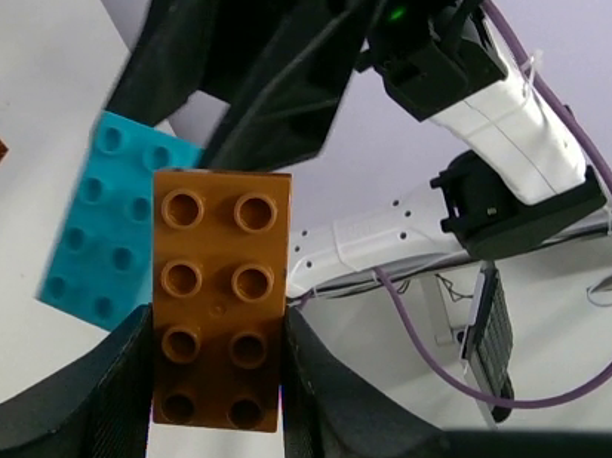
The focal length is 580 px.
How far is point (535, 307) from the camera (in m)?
1.102
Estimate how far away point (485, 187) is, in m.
0.516
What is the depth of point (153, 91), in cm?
20.5
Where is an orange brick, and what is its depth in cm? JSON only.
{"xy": [221, 224], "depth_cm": 12.7}
